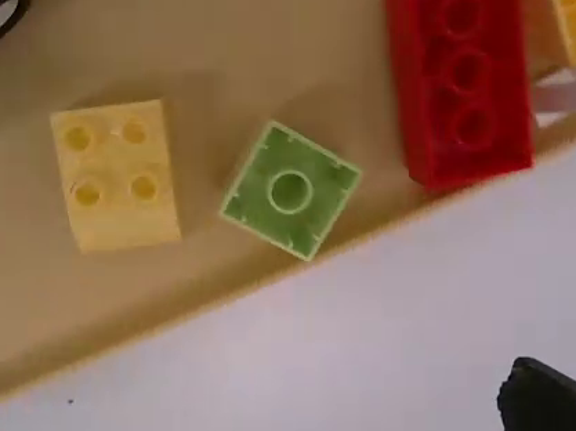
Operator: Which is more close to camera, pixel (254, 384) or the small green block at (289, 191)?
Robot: the small green block at (289, 191)
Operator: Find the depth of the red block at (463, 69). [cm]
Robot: 16.3 centimetres
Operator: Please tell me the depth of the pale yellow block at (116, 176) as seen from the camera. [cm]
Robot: 15.7 centimetres
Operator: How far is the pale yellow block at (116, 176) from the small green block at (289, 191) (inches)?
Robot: 2.1 inches
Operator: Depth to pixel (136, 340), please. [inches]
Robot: 7.4 inches
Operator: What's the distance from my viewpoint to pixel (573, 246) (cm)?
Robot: 20.7 centimetres
